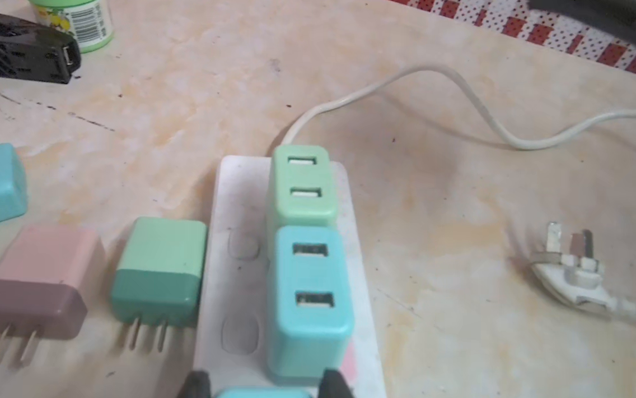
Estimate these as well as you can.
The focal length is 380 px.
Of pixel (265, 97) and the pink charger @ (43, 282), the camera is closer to the pink charger @ (43, 282).
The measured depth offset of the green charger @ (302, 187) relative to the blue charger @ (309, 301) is 2.3cm.
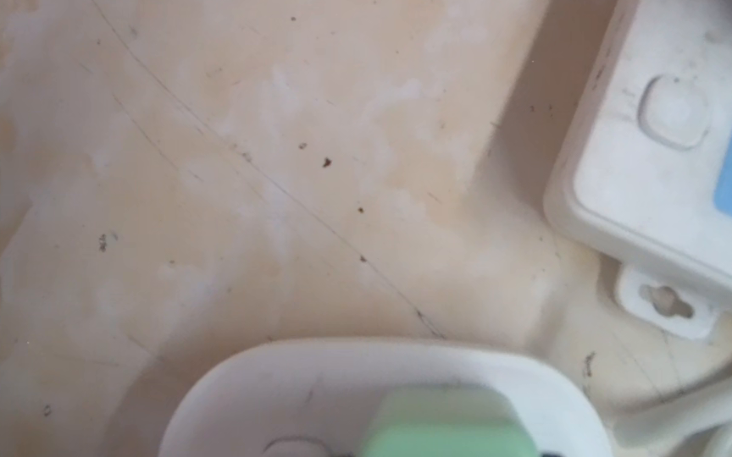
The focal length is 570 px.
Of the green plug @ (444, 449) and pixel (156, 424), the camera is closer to the green plug @ (444, 449).
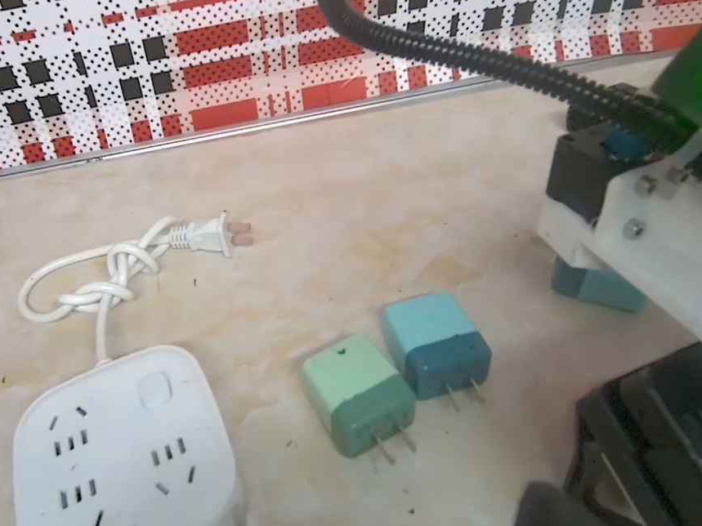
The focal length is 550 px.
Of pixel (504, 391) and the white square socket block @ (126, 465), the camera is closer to the white square socket block @ (126, 465).
